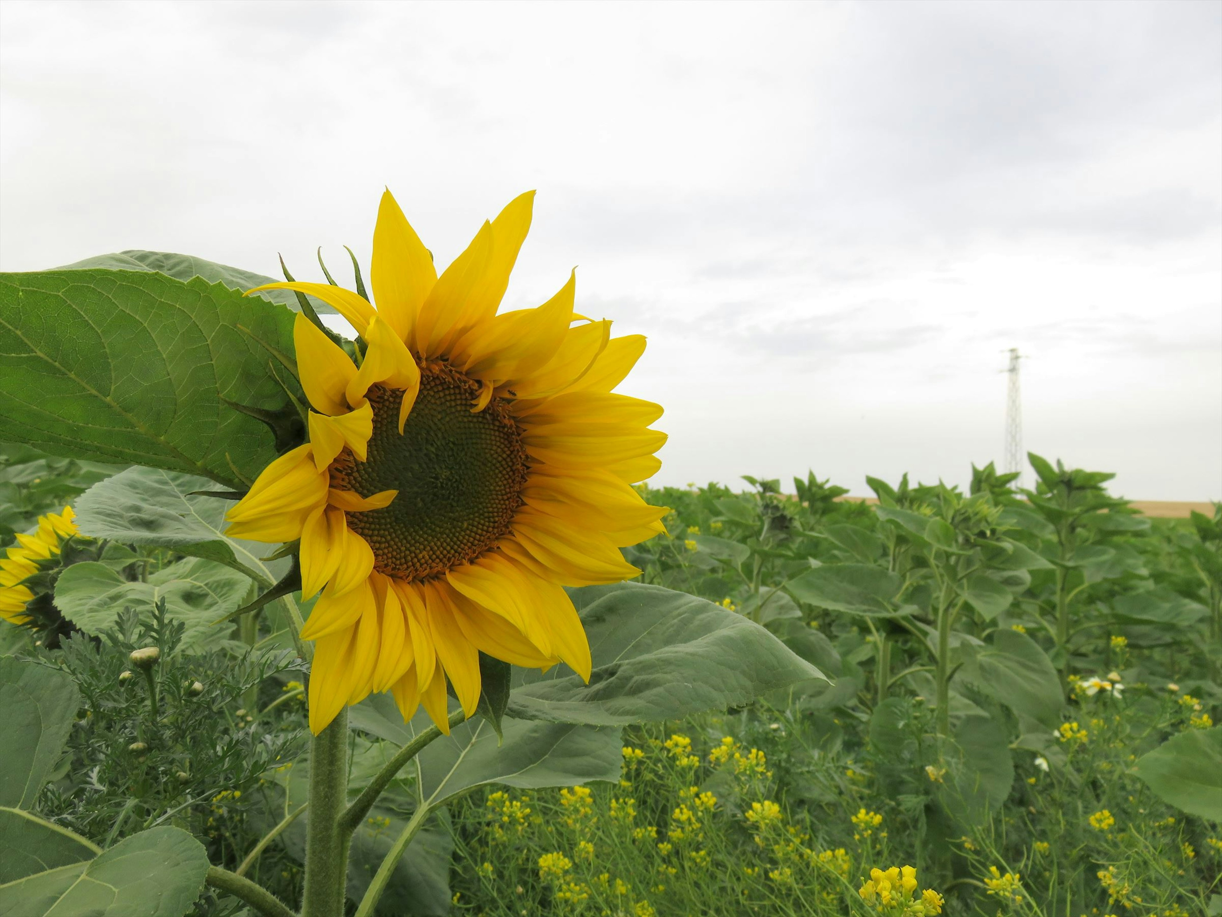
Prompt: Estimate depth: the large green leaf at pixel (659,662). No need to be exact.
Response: Approximately 467 millimetres.

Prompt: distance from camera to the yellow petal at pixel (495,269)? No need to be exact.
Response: Approximately 435 millimetres.

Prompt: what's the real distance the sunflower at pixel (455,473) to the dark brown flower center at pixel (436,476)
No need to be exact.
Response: Approximately 8 millimetres.

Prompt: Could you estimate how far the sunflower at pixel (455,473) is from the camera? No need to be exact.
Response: Approximately 467 millimetres.

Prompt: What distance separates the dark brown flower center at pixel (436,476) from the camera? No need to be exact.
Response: Approximately 463 millimetres.

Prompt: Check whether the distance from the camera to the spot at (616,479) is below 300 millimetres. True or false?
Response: False.

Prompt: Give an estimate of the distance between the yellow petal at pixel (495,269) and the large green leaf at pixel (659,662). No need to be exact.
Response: Approximately 165 millimetres.

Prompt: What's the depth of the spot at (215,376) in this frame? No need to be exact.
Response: Approximately 402 millimetres.

